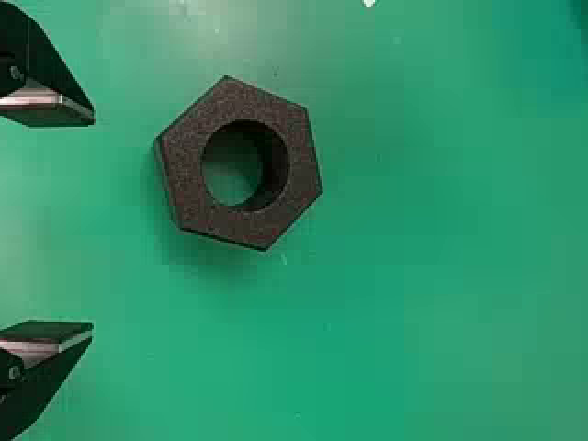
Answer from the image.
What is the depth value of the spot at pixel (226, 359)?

28.0 centimeters.

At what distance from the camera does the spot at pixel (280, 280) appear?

29.0 centimeters.

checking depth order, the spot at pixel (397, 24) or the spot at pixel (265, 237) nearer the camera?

The spot at pixel (265, 237).

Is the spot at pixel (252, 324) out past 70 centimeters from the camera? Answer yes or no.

No.

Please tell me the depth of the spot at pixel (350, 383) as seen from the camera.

32.2 centimeters.

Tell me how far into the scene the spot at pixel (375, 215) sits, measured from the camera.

31.6 centimeters.

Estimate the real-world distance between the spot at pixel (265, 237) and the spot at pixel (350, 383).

16.3 centimeters.

